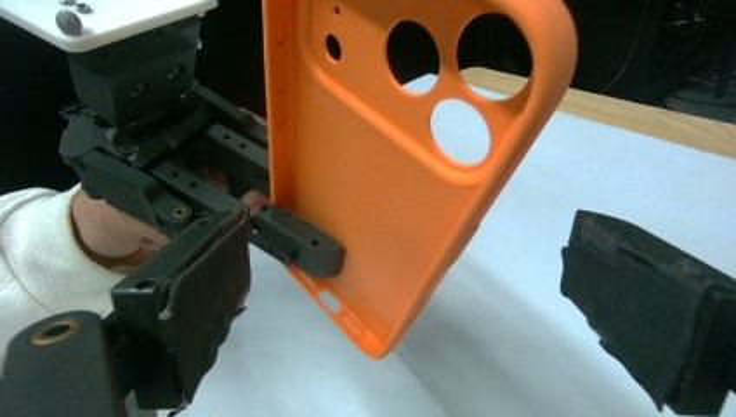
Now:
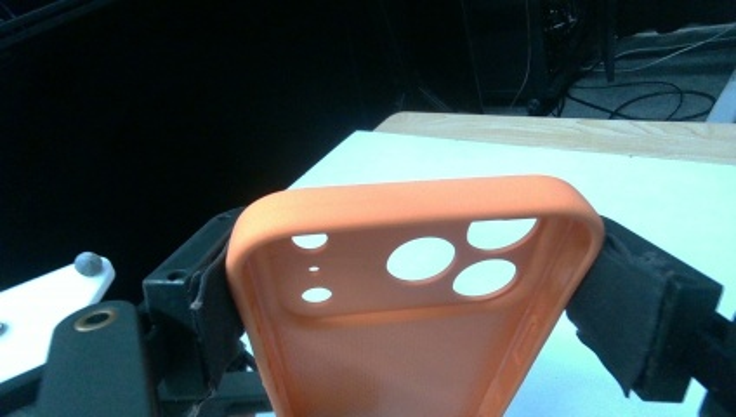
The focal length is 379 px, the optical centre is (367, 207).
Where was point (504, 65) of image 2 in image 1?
[601, 53]
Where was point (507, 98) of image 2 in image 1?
[593, 90]
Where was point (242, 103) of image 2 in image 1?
hidden
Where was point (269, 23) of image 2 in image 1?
out of view
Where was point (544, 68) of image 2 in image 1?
[645, 67]
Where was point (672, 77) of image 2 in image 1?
out of view
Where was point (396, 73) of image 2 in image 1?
[484, 36]
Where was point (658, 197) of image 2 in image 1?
[714, 192]
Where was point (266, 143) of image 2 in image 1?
hidden
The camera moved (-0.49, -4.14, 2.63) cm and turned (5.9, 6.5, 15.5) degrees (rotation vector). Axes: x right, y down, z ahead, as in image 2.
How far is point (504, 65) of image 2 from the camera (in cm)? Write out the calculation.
Match in image 1: (601, 53)
Lens distortion: small
Without the rotation = (601, 53) rotated by (-5.9, -6.5, -15.5) degrees = (499, 58)
Parallax in y = 58 - 65 = -7 px, too small to triangulate
Estimated depth: about 148.4 cm
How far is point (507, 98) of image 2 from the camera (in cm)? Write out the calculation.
Match in image 1: (593, 90)
Lens distortion: small
Without the rotation = (593, 90) rotated by (-5.9, -6.5, -15.5) degrees = (502, 91)
Parallax in y = 91 - 98 = -7 px, too small to triangulate
Estimated depth: about 158.1 cm
